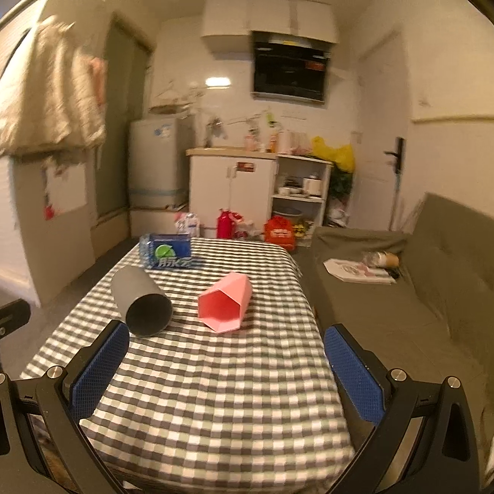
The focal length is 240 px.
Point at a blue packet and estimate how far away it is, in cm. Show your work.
Position in the image: (159, 251)
Edges: (165, 234), (165, 268)
Size in the image = 268 - 234 = 34 px
Actual size ≈ 7.0 cm
Distance from the camera = focal length × actual size / size in the image = 240 × 7.0 / 34 = 49.4 cm
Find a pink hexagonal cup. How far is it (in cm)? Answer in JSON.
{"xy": [222, 304], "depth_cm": 32.9}
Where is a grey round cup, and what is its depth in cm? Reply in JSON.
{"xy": [144, 307], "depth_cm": 33.4}
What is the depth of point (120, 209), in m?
1.893
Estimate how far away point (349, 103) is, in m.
1.771
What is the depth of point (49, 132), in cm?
69.9
